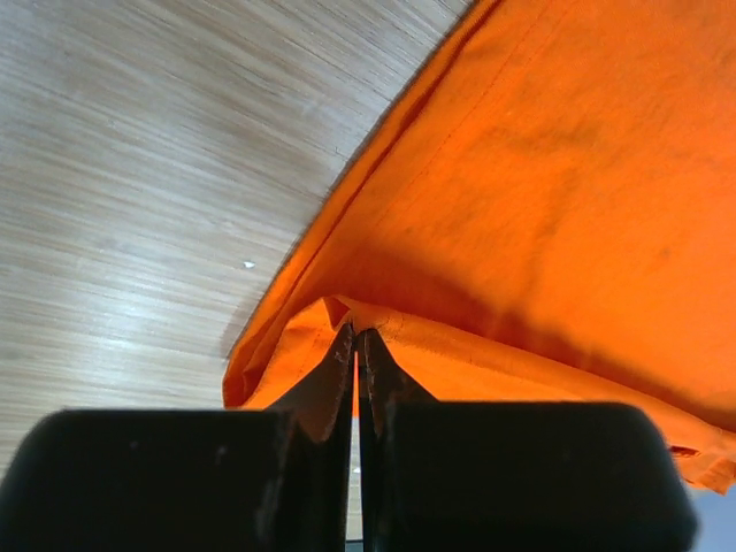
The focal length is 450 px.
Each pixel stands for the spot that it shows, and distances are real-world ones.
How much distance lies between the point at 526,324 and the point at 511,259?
0.172 ft

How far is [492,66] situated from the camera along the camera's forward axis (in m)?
0.132

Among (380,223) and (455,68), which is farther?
(380,223)

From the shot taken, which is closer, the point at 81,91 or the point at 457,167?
the point at 81,91

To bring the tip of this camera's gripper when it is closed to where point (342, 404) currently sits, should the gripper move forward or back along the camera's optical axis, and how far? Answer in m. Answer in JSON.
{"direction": "back", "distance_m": 0.064}

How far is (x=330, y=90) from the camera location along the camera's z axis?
129mm

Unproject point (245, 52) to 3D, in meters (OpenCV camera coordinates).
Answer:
(-0.032, -0.059, 0.117)

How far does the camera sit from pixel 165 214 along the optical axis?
14.5 centimetres

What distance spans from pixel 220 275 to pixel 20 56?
8.5 cm

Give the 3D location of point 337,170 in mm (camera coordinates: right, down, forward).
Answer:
(-10, -35, 148)

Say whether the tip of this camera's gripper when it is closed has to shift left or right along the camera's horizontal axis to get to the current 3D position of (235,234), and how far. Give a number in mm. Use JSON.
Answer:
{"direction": "left", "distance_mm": 43}

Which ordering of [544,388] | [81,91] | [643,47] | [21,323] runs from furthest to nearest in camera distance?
[544,388]
[21,323]
[643,47]
[81,91]

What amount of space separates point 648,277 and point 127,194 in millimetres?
234

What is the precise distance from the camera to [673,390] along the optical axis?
33.1 cm

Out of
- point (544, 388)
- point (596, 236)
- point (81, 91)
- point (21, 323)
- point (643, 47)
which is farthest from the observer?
point (544, 388)

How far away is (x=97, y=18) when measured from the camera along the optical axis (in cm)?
10.5

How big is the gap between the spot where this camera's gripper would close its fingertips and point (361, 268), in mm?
38

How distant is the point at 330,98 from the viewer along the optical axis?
0.131m

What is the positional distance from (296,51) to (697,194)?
0.176 meters

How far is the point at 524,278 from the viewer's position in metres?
0.206

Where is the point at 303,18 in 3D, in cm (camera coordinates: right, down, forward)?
(-1.7, -6.6, 11.5)

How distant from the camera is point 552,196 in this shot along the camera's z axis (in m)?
0.173

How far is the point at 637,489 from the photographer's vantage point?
31mm

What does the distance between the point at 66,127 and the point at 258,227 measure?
0.200 ft

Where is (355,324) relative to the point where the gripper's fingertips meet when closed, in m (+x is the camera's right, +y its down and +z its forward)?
(-0.001, -0.001, 0.016)

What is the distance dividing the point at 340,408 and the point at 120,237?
0.349 ft

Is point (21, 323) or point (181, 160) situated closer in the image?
point (181, 160)
